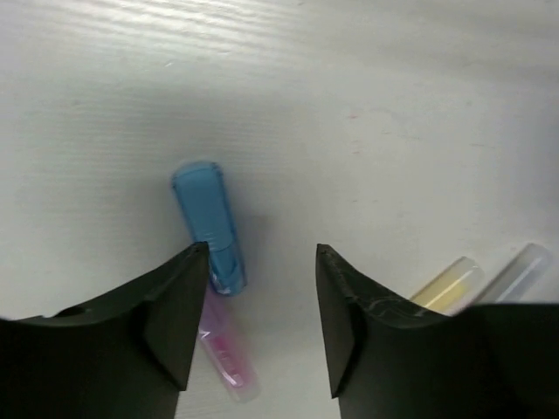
Of the two sideways gaps around the yellow highlighter at <449, 292>, is the gap to the left border the larger one?
yes

In a left-right flipped copy of this picture, which side would the blue highlighter at <198, 187> be on relative to the yellow highlighter at <449, 292>, right or left?
right

